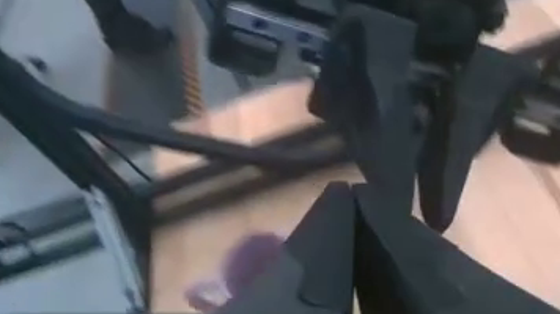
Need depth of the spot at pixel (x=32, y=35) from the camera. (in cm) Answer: The depth is 325.6cm.
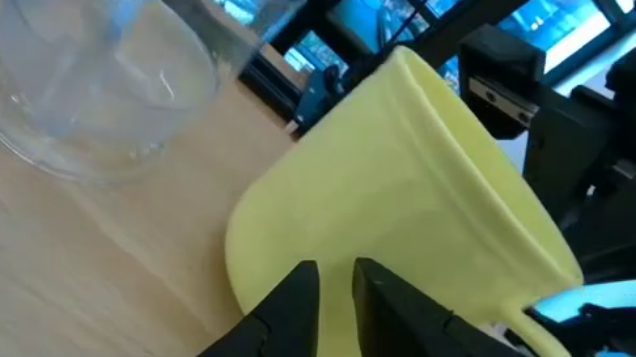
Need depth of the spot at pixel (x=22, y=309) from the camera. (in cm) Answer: The depth is 9.8cm.
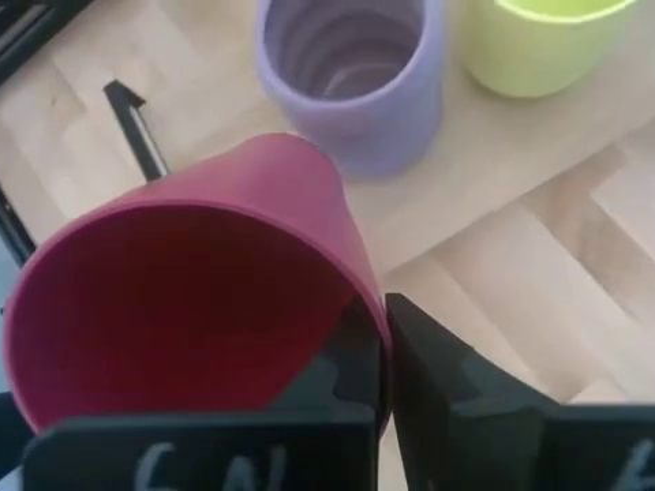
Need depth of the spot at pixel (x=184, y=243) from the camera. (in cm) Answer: The depth is 15.0cm.
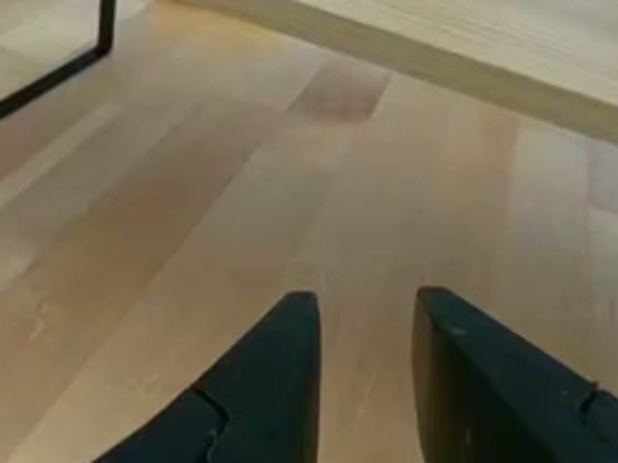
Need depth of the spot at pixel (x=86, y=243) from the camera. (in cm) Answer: The depth is 33.9cm.
